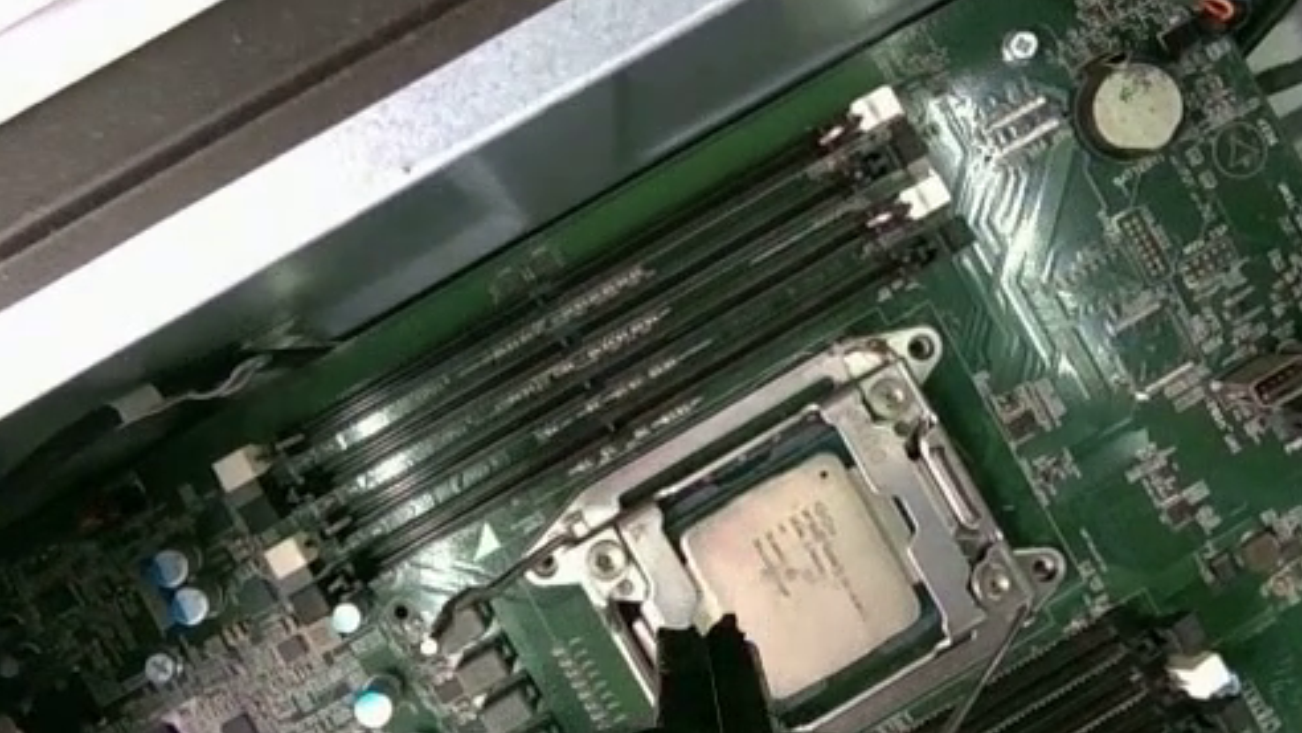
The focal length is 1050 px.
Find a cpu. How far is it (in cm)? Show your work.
Pixel: (808, 572)
Edge pixels: (752, 488), (854, 665)
Apparent span = sqrt((854 - 752)^2 + (665 - 488)^2) = 204 px
Actual span ≈ 4.3 cm
Distance from the camera = focal length * actual span / apparent span = 1050 * 4.3 / 204 = 22.1 cm
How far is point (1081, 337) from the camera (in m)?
0.230
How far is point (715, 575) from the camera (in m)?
0.219
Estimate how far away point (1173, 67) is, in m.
0.232
